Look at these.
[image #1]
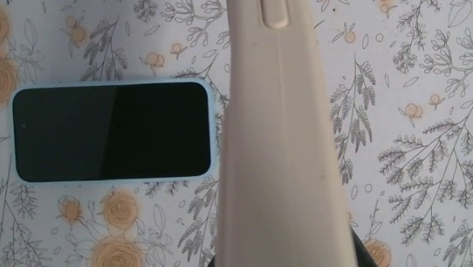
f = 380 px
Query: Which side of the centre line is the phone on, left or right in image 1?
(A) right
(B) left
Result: B
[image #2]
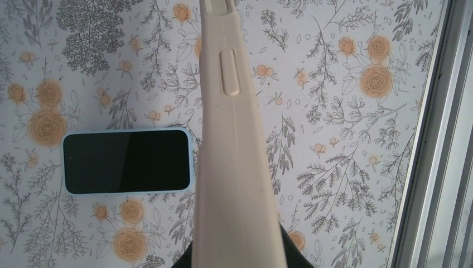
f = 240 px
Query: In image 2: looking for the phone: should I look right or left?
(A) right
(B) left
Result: B
